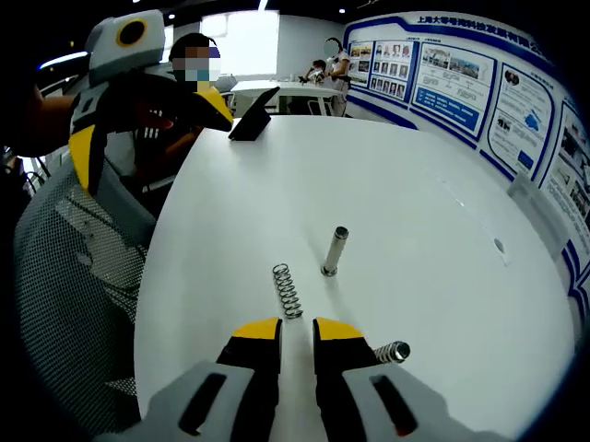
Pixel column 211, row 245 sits 20.5 centimeters from the camera.
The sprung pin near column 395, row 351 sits 8.9 centimeters from the camera.
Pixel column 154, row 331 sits 12.5 centimeters from the camera.
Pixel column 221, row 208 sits 25.0 centimeters from the camera.
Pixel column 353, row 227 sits 24.1 centimeters from the camera.
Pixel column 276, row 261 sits 19.8 centimeters from the camera.
